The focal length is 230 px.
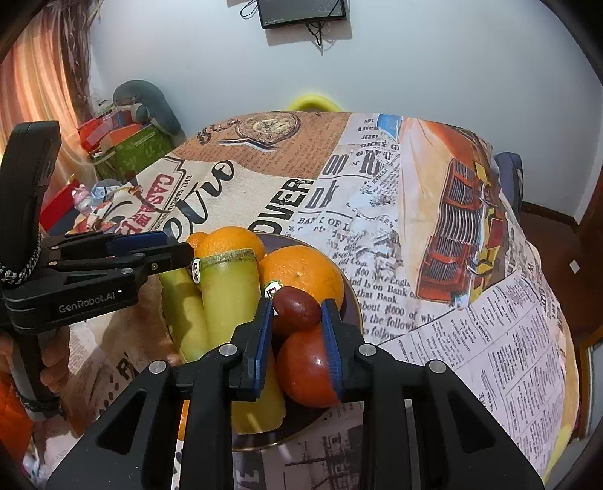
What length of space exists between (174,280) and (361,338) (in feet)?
0.487

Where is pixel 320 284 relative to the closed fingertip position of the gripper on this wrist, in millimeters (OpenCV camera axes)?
(15, -15, 14)

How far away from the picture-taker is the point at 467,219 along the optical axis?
219mm

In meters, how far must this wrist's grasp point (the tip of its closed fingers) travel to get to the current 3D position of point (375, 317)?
0.076

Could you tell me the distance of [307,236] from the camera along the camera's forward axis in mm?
247

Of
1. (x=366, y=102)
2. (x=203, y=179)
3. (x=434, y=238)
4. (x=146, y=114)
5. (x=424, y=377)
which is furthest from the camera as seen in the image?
(x=146, y=114)

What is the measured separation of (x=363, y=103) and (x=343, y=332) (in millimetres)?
1184

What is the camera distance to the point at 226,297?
0.394 feet

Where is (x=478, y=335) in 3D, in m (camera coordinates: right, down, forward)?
(0.149, 0.069, 0.136)

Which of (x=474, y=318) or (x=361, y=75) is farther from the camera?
(x=361, y=75)

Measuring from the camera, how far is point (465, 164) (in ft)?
0.896

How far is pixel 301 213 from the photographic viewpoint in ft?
0.908

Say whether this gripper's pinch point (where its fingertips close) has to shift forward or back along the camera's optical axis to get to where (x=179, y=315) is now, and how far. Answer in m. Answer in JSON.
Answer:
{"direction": "forward", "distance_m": 0.021}

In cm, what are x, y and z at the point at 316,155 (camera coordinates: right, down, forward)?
(3.6, -15.6, 36.1)

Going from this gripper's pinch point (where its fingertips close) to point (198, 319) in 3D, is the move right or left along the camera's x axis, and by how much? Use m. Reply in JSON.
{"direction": "left", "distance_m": 0.069}

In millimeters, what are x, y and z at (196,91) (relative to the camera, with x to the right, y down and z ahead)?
(-582, -946, 1063)

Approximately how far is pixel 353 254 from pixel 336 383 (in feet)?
0.514

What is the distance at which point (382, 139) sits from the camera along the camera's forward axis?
33.5cm

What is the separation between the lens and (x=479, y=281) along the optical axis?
168 mm

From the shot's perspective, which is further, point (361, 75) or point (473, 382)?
point (361, 75)

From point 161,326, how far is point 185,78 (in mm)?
1488

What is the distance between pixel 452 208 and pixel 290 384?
0.253 metres

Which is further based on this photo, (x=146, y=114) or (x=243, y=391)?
(x=146, y=114)

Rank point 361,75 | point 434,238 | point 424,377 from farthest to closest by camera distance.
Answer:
point 361,75, point 434,238, point 424,377

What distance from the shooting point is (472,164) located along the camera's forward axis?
0.909 feet

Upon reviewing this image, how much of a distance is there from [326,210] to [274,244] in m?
0.084

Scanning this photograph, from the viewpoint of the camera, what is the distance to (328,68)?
86.1 cm
